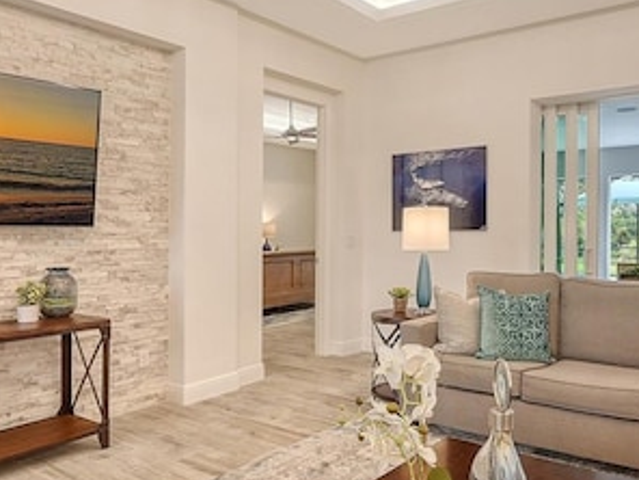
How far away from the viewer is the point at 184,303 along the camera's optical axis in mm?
4314

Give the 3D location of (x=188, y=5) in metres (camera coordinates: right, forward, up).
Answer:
(-0.92, 4.25, 1.69)

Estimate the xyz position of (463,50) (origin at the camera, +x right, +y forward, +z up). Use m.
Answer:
(1.33, 5.12, 1.74)

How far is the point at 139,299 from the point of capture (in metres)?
4.28

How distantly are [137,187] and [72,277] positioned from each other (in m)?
0.84

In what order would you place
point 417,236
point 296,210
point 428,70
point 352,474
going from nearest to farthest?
point 352,474 → point 417,236 → point 428,70 → point 296,210

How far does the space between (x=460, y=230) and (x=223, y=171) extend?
214 cm

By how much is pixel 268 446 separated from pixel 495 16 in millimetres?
3570

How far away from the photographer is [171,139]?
4390 millimetres

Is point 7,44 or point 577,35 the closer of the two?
point 7,44

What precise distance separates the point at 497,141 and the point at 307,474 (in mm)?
3216

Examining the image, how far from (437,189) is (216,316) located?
2.26 metres

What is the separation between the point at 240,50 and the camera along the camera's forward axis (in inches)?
186

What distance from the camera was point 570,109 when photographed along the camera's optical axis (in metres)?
4.75

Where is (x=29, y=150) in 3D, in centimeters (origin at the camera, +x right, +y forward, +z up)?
(-166, 360, 53)

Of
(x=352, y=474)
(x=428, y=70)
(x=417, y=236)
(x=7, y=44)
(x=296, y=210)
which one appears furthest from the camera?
(x=296, y=210)

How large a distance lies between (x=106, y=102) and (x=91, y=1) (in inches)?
25.2

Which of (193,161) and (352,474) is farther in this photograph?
(193,161)

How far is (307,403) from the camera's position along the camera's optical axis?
422cm

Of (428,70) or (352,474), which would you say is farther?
(428,70)

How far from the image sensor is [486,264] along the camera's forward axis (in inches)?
197

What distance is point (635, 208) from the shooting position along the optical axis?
35.6ft

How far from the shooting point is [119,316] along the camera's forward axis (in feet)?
13.7
